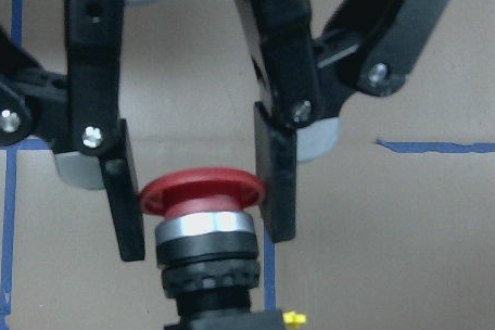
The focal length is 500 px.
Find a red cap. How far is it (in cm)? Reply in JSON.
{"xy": [182, 192], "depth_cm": 15.4}
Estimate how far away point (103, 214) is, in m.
0.463
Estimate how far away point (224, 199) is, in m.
0.154
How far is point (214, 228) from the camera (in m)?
0.148
